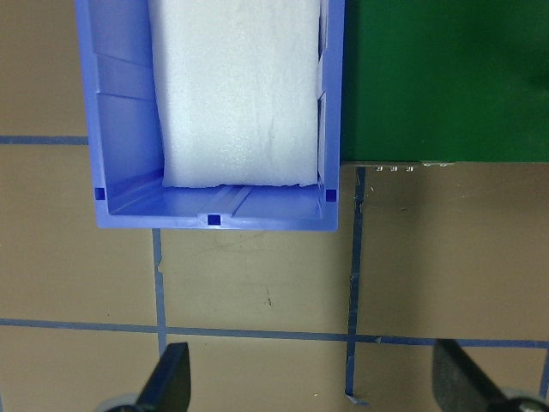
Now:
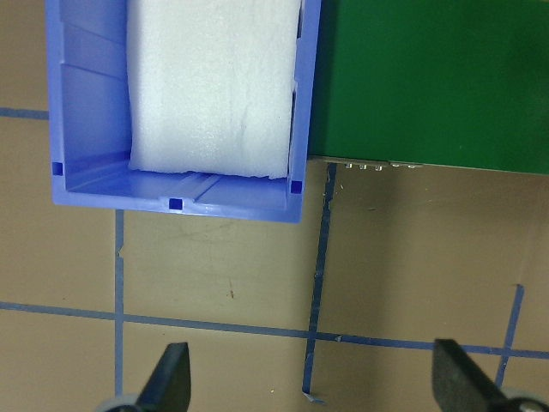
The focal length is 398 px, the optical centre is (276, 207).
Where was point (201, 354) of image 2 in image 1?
[242, 361]
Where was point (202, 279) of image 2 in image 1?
[239, 288]
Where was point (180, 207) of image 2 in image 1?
[218, 222]
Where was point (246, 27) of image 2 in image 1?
[268, 39]
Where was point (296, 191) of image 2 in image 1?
[331, 200]
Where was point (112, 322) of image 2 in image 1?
[155, 335]
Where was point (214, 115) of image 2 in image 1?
[241, 128]
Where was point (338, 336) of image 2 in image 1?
[378, 338]
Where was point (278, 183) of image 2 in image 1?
[310, 191]
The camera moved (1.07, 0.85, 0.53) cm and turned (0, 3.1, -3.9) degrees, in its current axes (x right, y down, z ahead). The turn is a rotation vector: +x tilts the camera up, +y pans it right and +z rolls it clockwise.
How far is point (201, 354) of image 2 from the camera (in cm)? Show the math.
Same point in image 1: (242, 361)
Lens distortion: small
With the camera's turn undone = (242, 361) rotated by (0, -3.1, 3.9) degrees = (210, 359)
Disparity in x = 210 - 201 = 9 px, too small to triangulate
Depth ≈ 50.1 cm
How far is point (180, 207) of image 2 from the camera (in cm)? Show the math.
Same point in image 1: (218, 222)
Lens distortion: small
With the camera's turn undone = (218, 222) rotated by (0, -3.1, 3.9) degrees = (195, 217)
Disparity in x = 195 - 180 = 15 px
Pixels from centre = 195 - 276 = -81 px
Depth = (focal length × move right - pixels from centre × move ahead) / disparity = (398 × 1.07 - (-81) × 0.53) / 15 = (425.86 - (-42.93)) / 15 = 468.79 / 15 = 31.3 cm
